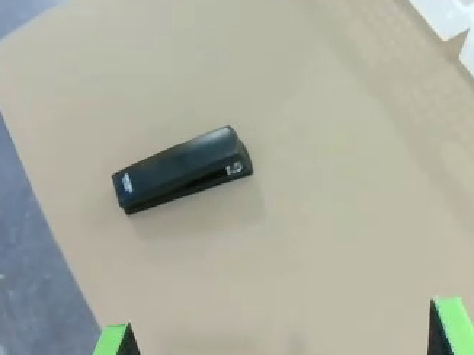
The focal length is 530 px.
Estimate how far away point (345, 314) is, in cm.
43.1
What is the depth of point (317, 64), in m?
0.503
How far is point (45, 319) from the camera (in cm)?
133.1
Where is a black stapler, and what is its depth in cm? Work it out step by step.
Pixel: (214, 159)
Endpoints: (116, 191), (244, 148)
Size in pixels = √((244 − 116)² + (191 − 148)²) = 135 px
Real size ≈ 11.4 cm
Depth = focal length × real size / size in pixels = 530 × 11.4 / 135 = 44.8 cm
